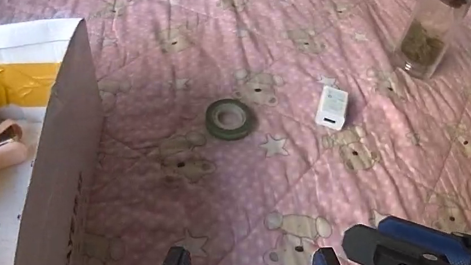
If you traced a finger across the picture starting from its left side, would it hit the white charger near x=333, y=107 after the green tape roll near x=231, y=118?

Yes.

Taking x as the pixel column, increasing rightward, which object would argmin over x return: the green tape roll near x=231, y=118 or the white charger near x=333, y=107?

The green tape roll.

Suppose the image is cut down the middle and the two halves trade places. Would the part of the white cardboard box near x=67, y=154 then sit in the left-hand half?

No.

